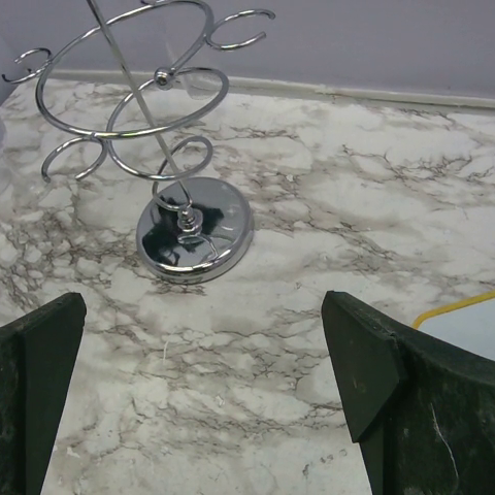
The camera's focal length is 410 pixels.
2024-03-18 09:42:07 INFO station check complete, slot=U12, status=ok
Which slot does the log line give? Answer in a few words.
Slot U12

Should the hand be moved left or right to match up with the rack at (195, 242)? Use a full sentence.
From the hand's current position, the rack at (195, 242) is to the left.

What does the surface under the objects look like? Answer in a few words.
White marble pattern with brownish-grey veins

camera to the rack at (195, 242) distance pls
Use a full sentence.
The range from the camera to the rack at (195, 242) is 0.473 meters.

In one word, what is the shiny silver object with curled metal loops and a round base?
Rack

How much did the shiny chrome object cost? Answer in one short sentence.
I can't tell its price from the photo.

